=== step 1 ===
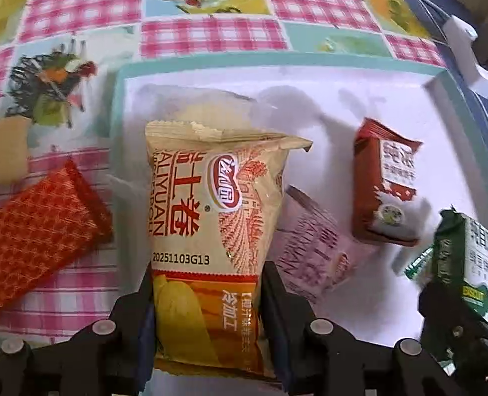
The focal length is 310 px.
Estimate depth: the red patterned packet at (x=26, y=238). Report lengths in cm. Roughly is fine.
Looks like 14 centimetres.
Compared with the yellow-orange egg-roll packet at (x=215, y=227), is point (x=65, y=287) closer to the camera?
no
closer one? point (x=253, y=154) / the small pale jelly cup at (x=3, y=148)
Pretty sure it's point (x=253, y=154).
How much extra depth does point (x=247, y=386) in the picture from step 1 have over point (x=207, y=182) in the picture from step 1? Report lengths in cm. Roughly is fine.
Roughly 7 centimetres farther from the camera.
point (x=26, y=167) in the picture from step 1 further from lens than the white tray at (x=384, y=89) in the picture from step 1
no
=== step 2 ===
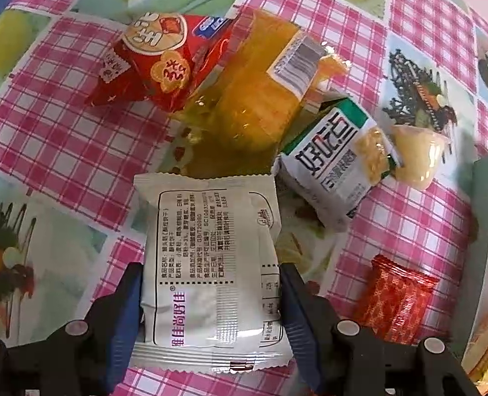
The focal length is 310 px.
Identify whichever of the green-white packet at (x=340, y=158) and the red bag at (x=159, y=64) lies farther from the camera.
The more distant is the green-white packet.
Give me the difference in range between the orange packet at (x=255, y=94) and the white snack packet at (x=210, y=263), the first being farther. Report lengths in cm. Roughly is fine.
Close to 4 centimetres.
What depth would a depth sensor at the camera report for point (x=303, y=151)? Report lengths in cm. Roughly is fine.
Close to 16 centimetres.
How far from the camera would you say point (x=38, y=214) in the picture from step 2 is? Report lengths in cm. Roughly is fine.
I'd say 15 centimetres.
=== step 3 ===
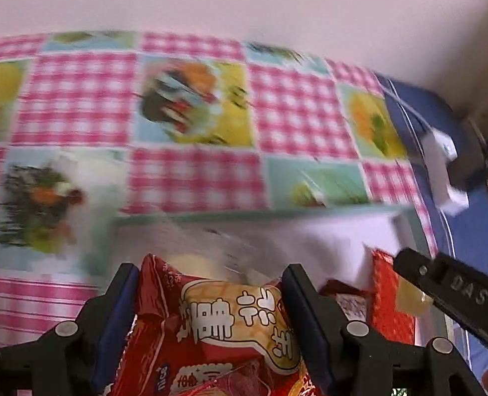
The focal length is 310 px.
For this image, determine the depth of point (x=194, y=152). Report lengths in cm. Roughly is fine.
The camera is 28 centimetres from point (x=194, y=152).
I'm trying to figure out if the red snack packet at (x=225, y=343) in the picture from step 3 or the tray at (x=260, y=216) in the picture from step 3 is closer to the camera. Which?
the red snack packet
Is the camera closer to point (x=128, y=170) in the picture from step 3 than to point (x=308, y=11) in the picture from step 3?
yes
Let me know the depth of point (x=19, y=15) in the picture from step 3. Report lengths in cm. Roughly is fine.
Close to 25 centimetres.
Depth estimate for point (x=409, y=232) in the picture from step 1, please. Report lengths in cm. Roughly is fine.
17 centimetres from the camera.
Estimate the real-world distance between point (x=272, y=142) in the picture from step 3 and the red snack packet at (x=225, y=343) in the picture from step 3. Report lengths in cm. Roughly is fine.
That's roughly 25 centimetres.
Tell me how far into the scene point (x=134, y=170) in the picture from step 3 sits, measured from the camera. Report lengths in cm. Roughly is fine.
The depth is 25 centimetres.
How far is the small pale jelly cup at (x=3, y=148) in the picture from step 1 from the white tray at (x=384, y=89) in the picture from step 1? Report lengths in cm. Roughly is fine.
Estimated: 30 centimetres.
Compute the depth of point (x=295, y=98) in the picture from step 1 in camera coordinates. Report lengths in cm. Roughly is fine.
22 centimetres, roughly.
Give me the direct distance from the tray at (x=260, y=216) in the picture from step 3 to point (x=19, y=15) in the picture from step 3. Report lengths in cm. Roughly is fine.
Just about 37 centimetres.
